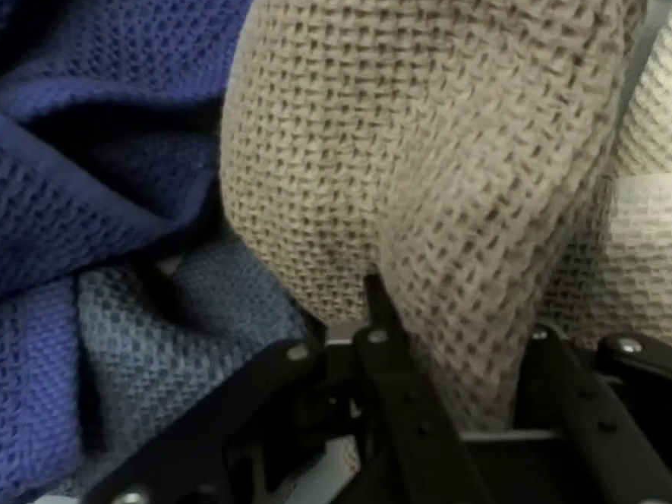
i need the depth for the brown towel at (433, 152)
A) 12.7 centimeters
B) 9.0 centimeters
A
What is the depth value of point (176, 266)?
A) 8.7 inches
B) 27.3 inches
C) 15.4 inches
A
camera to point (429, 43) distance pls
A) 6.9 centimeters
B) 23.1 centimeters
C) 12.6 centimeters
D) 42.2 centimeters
C
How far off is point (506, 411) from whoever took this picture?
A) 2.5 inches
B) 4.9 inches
B
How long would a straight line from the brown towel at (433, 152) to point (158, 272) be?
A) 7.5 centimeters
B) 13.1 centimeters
B
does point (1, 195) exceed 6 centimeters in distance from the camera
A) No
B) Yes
B
